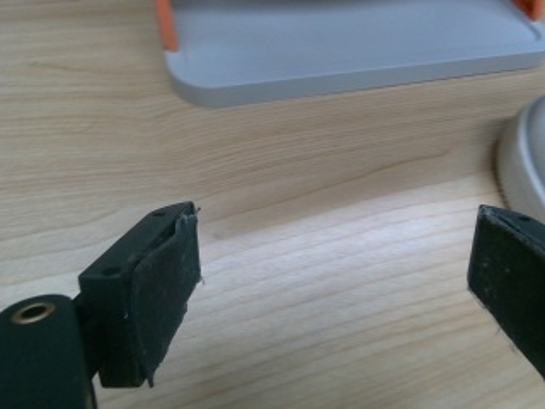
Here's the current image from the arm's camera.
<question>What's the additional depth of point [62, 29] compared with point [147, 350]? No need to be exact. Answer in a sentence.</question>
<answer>Depth difference is 139 mm.</answer>
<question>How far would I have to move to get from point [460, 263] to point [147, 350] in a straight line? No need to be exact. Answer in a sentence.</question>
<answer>It's about 128 mm.</answer>
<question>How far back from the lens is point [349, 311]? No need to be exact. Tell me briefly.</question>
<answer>Roughly 135 mm from the viewpoint.</answer>
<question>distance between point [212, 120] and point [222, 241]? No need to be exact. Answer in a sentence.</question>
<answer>It comes to 65 mm.</answer>
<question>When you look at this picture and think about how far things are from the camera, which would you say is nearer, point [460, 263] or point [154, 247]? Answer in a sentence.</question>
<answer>Point [154, 247] sits closer.</answer>
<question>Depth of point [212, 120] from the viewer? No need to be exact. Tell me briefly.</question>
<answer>Roughly 181 mm.</answer>
